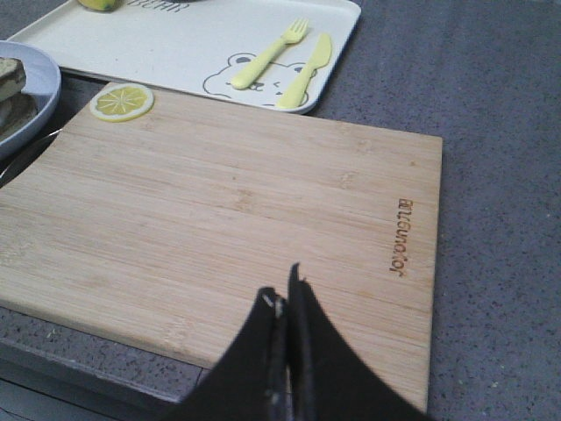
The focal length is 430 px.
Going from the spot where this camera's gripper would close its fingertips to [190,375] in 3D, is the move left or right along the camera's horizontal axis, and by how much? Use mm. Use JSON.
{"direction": "left", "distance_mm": 54}

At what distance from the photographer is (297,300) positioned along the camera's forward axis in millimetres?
101

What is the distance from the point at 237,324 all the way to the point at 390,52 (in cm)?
39.2

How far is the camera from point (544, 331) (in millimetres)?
274

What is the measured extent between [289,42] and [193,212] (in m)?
0.289

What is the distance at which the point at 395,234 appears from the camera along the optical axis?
12.02 inches

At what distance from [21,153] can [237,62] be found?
0.241 meters

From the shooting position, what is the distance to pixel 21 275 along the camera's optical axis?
0.936 ft

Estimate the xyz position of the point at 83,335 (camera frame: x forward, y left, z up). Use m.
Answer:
(0.272, 0.121, -0.084)

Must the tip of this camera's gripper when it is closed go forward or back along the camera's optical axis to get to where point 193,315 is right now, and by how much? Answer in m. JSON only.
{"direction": "forward", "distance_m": 0.148}

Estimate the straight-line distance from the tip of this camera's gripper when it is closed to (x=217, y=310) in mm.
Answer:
160

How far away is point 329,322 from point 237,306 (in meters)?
0.185

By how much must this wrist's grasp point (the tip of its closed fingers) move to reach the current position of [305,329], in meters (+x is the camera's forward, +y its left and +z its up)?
(-0.029, -0.003, 0.006)

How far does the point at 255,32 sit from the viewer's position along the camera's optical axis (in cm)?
54.4

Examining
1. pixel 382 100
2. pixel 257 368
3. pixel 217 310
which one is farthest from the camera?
pixel 382 100

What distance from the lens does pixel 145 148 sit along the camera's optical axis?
372 millimetres

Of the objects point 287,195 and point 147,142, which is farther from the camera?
point 147,142

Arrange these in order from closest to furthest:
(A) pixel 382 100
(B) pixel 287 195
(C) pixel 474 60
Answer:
1. (B) pixel 287 195
2. (A) pixel 382 100
3. (C) pixel 474 60

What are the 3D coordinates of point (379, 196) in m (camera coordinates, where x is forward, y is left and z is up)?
(0.331, -0.078, 0.003)

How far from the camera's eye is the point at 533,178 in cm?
36.8

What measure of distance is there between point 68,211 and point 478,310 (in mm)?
295

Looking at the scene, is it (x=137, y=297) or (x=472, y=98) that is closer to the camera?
(x=137, y=297)

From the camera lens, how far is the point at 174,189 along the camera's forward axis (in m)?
0.339

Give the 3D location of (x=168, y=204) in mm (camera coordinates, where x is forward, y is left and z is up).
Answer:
(327, 82, -3)

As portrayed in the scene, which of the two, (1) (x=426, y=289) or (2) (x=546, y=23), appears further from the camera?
(2) (x=546, y=23)

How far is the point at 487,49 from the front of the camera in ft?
1.708

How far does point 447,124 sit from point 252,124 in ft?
0.622
